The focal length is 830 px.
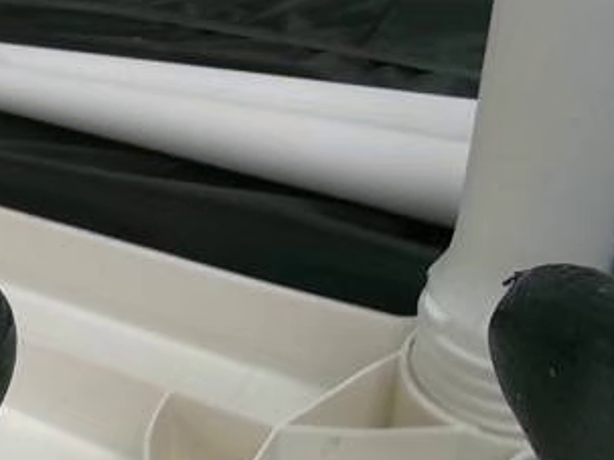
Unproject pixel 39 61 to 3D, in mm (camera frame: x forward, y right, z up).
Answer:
(447, -151, 96)

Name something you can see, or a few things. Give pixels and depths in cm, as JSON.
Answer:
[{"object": "socket", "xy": [412, 404], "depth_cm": 24.4}]

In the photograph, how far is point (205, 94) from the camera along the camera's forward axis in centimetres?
39.8

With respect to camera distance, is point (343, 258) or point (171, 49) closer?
point (343, 258)

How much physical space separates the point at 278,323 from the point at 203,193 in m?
0.117

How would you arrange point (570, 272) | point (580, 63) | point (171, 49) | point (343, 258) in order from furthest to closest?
point (171, 49) > point (343, 258) > point (580, 63) > point (570, 272)

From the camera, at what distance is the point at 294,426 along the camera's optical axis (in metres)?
0.224

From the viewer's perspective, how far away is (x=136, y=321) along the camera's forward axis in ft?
0.996

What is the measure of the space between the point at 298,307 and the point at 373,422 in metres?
0.046

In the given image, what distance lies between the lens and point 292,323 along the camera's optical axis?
279 mm

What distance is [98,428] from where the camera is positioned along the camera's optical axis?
0.812 ft

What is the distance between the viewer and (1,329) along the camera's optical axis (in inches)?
3.64

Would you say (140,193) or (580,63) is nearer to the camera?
(580,63)

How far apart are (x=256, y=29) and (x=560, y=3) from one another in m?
0.385

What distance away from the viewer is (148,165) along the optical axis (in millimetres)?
412

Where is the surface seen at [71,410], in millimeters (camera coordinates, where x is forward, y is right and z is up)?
(251, -74, -58)

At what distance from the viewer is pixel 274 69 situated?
0.480 m

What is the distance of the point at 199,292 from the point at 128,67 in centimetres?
18.3
